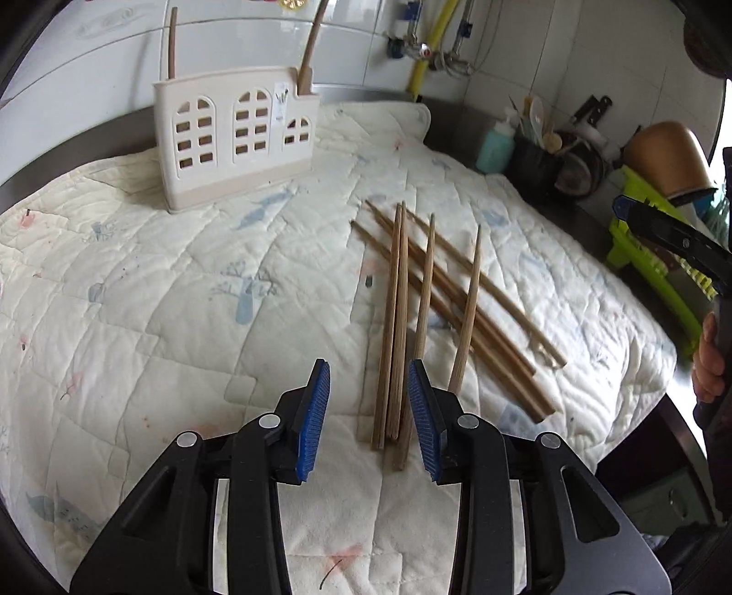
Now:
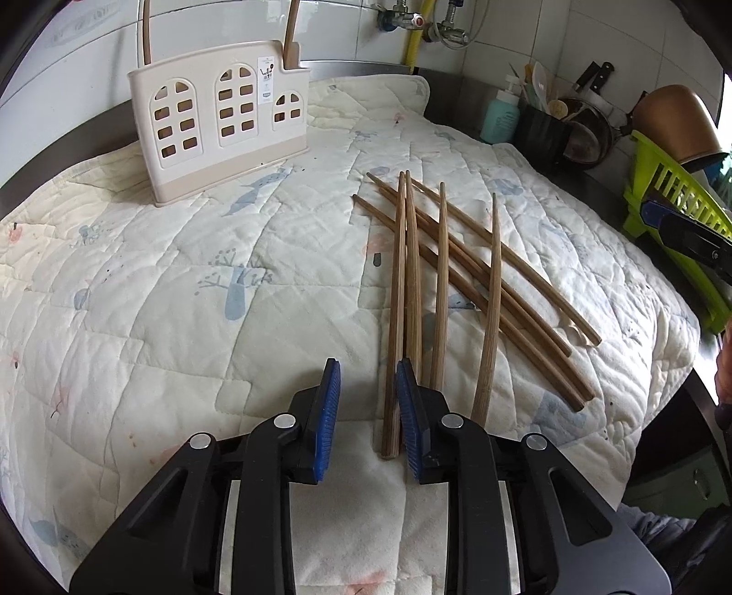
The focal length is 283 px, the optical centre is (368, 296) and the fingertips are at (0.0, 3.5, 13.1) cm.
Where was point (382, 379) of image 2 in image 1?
[369, 382]
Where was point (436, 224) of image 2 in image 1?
[423, 253]
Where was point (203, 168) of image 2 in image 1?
[216, 181]
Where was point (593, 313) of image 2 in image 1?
[562, 338]
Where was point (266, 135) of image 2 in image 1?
[276, 156]
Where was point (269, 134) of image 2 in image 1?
[278, 155]
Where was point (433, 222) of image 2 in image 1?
[420, 250]
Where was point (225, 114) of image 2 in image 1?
[241, 133]
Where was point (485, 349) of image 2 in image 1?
[456, 363]
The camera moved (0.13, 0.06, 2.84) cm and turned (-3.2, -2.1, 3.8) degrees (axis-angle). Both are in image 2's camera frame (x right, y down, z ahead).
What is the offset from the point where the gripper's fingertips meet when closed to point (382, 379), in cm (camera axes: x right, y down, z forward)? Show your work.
Match in image 1: (369, 382)
Lens distortion: small
With the camera's turn undone = (369, 382) rotated by (3.2, 2.1, -3.8) degrees = (384, 365)
Shift in y = 365 - 379 = -14 px
Pixels from centre = 365 - 296 = 69 px
Depth = (focal length * move down - pixels from centre * move ahead) / shift = (283 * 0.06 - 69 * 2.84) / (-14) = (16.98 - 195.96) / (-14) = -178.98 / (-14) = 12.8 cm
Right of the camera ≈ 0.7 cm
Down from the camera ≈ 3.9 cm
From the fingertips = (right, down, depth) - fingertips = (0.7, 3.9, 12.8) - (0.0, 3.5, 13.1) = (0.7, 0.4, -0.3) cm
Would the fingertips close on that exact spot? yes
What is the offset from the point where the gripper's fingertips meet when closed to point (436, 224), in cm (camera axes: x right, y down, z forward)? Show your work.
Match in image 1: (423, 253)
Lens distortion: small
With the camera's turn undone = (423, 253) rotated by (3.2, 2.1, -3.8) degrees = (431, 232)
Shift in y = 232 - 224 = 8 px, too small to triangulate
Estimated depth ≈ 20.9 cm
Right of the camera ≈ 5.2 cm
Down from the camera ≈ -5.5 cm
From the fingertips = (right, down, depth) - fingertips = (5.2, -5.5, 20.9) - (0.0, 3.5, 13.1) = (5.2, -9.0, 7.8) cm
Would the fingertips close on that exact spot? no
